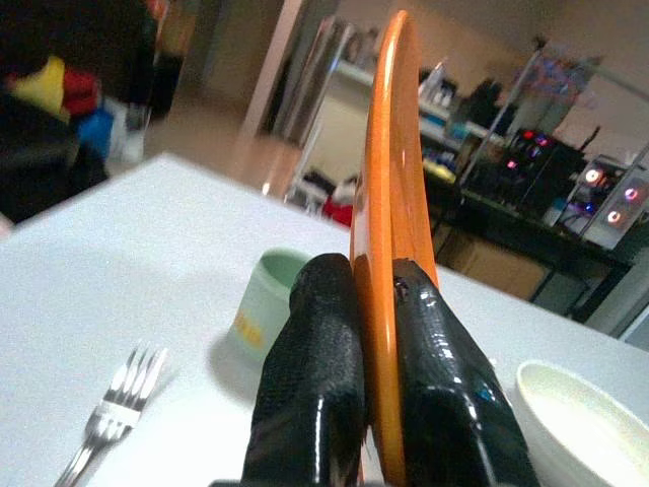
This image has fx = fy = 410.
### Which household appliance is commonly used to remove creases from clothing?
An iron

### Identify whichever of the point at (x=201, y=299) and the fork seen at (x=111, y=406) lies farther from the camera. Format: JSON
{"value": "point at (x=201, y=299)"}

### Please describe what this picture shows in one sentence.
A gripper with dark fingers holds an orange, plate-like object upright above a white table with tableware on it, in a cluttered room.

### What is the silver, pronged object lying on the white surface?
A fork

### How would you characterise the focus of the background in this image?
The background is blurred and lacks fine detail.

